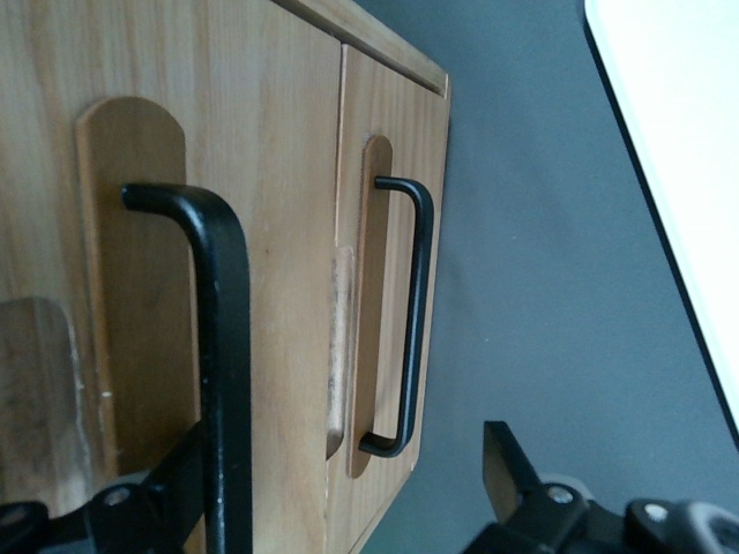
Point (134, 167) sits 11.4 centimetres from the camera.
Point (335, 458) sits 25.9 centimetres from the camera.
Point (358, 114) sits 22.1 centimetres from the camera.
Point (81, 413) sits 11.5 centimetres from the camera.
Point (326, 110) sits 19.6 centimetres from the camera.
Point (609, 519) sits 9.4 centimetres from the camera.
